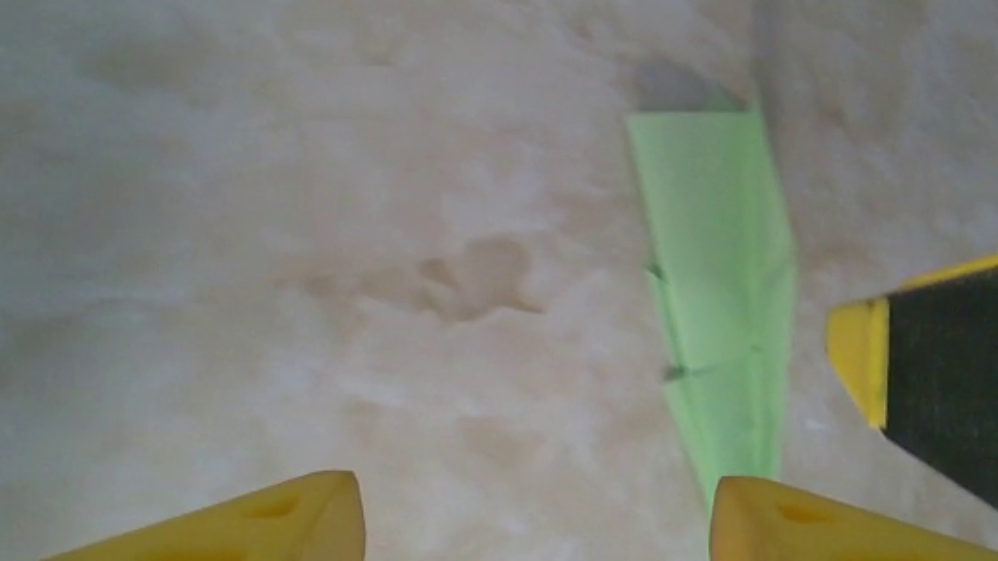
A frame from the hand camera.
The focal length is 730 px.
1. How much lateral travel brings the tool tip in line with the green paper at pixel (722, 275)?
right: 2.9 inches
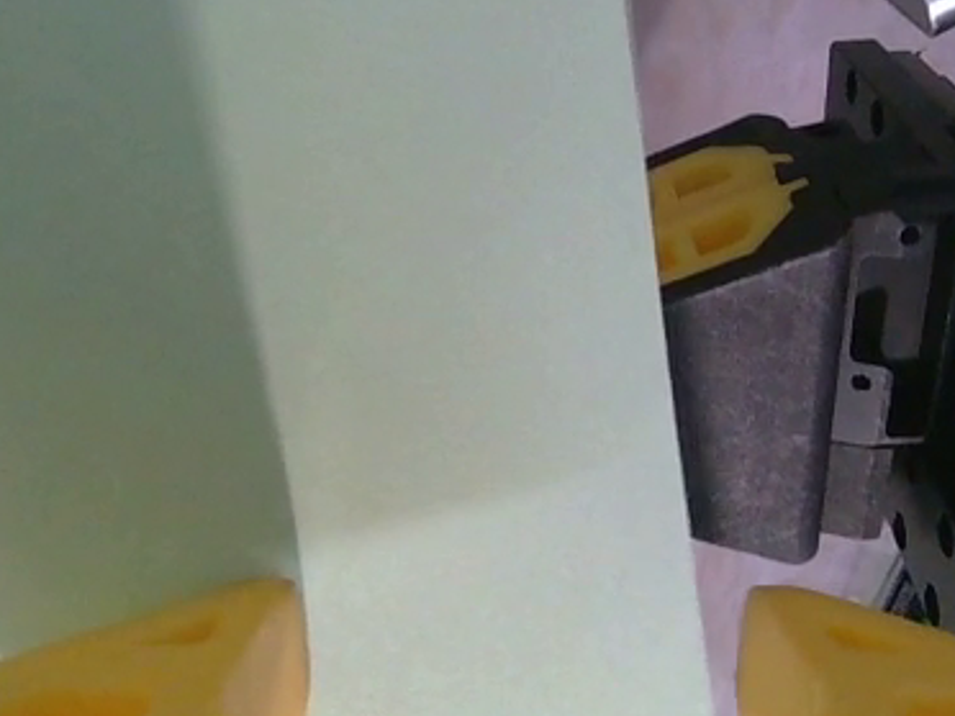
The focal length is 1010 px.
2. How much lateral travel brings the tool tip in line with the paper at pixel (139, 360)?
left: 1.3 inches
